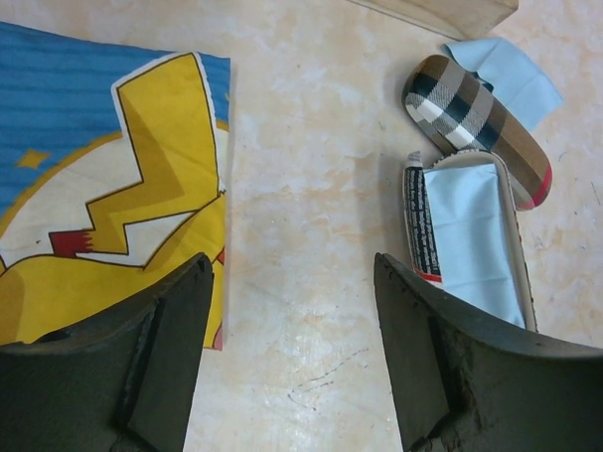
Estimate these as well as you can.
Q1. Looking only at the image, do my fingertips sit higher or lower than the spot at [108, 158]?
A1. In the image, the fingertips appear lower than the spot at [108, 158].

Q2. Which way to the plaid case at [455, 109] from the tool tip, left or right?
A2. For alignment with the plaid case at [455, 109], the direction of travel is right.

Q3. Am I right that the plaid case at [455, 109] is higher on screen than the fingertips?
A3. Yes.

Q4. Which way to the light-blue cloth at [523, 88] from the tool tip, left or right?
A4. For alignment with the light-blue cloth at [523, 88], the direction of travel is right.

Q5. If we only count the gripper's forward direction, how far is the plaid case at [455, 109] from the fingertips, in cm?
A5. The forward distance from the fingertips along the approach axis to the plaid case at [455, 109] is 17.3 cm.

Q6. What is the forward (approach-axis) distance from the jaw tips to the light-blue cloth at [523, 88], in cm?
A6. Measured along the approach axis, the fingertips are short of the light-blue cloth at [523, 88] by 25.0 cm.

